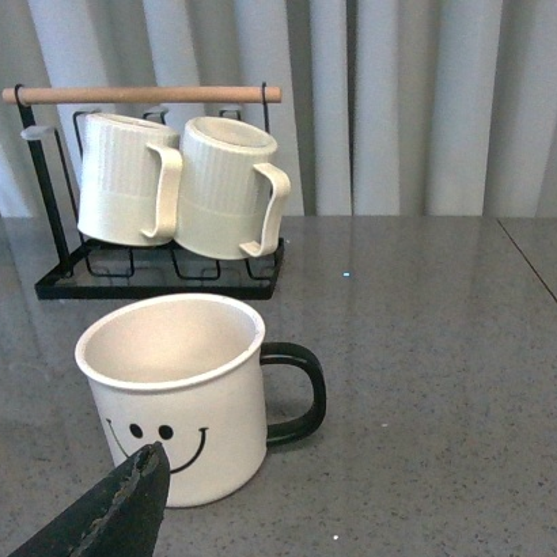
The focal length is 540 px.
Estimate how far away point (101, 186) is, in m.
0.448
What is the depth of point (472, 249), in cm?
61.8
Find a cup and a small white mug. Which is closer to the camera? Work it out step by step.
Cup: at (170, 363), depth: about 32.2 cm
Small white mug: at (131, 159), depth: about 43.5 cm
Compare the depths: 32.2 < 43.5
Closer: cup
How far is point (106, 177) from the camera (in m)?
0.443
